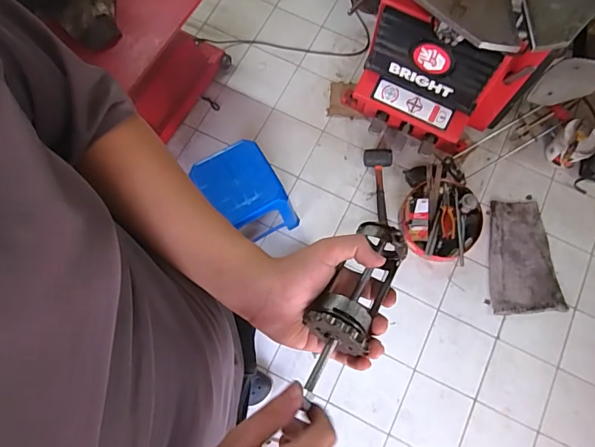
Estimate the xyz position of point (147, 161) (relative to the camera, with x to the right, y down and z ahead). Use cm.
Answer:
(-12.1, -5.0, 36.1)

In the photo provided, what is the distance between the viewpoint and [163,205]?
35.5cm

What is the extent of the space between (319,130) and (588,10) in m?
0.84

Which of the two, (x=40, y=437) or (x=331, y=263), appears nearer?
(x=40, y=437)

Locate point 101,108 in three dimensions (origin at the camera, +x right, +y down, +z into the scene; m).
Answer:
(-0.154, -0.090, 0.352)

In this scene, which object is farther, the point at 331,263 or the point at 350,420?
the point at 350,420

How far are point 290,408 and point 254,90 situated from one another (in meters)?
1.39

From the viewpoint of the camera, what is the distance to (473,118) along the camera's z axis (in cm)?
139.3

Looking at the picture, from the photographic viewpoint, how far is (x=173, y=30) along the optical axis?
1.10 m

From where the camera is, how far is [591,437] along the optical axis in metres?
1.22

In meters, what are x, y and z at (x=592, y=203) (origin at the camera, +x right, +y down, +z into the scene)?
(0.997, -0.068, 1.427)

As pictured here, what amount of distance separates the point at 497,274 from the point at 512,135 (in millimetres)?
494

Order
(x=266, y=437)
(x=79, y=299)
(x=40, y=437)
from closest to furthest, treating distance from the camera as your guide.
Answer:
(x=40, y=437), (x=79, y=299), (x=266, y=437)

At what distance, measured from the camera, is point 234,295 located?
351 mm

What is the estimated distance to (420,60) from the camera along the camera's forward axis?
1.14 metres

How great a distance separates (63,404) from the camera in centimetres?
20.0

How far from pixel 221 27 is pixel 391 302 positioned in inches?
58.82

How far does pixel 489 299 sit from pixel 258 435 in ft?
4.00

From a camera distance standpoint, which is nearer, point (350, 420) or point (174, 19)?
point (174, 19)

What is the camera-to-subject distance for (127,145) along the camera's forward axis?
1.171 feet

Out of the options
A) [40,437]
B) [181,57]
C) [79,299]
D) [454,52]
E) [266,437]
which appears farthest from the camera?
[181,57]

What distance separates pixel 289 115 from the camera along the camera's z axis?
1531mm

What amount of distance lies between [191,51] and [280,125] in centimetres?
37.5
